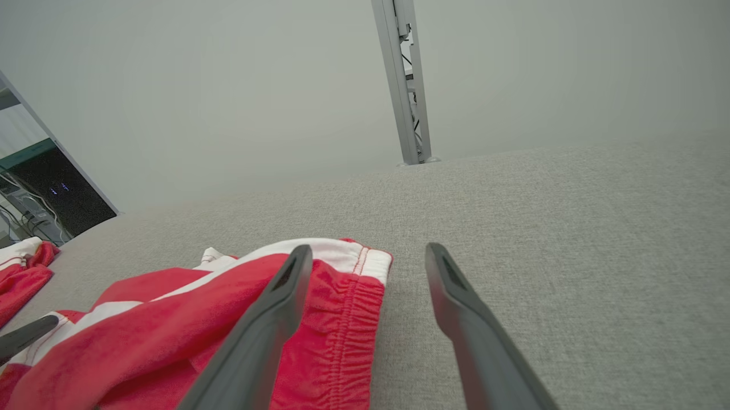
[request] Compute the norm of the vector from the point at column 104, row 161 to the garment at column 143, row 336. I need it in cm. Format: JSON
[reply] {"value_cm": 93.2}
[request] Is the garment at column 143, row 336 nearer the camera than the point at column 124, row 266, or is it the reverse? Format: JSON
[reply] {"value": "garment at column 143, row 336"}
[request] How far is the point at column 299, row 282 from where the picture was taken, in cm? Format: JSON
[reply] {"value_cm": 8.6}
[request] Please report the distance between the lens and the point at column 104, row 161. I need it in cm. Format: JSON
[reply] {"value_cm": 78.9}
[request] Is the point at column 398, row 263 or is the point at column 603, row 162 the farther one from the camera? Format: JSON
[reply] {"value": "point at column 603, row 162"}
